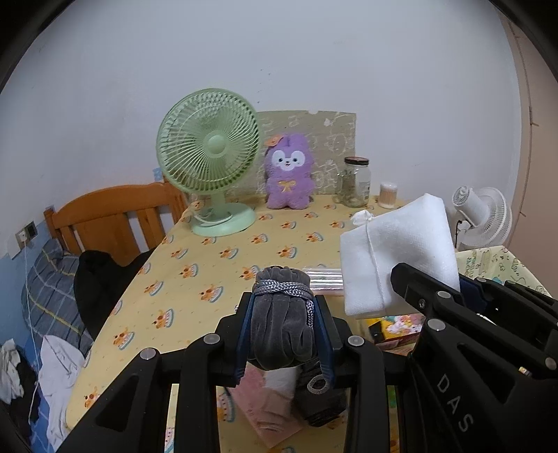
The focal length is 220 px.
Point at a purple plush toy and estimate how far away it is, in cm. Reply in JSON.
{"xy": [287, 172], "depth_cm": 56.4}
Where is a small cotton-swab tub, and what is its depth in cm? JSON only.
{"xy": [388, 194], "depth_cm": 57.8}
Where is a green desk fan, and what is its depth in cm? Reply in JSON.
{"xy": [209, 156], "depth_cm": 35.9}
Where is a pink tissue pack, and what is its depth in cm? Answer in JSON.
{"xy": [268, 400], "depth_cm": 15.8}
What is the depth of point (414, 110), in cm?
53.9
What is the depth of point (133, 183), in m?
0.64
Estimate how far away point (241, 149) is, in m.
0.40
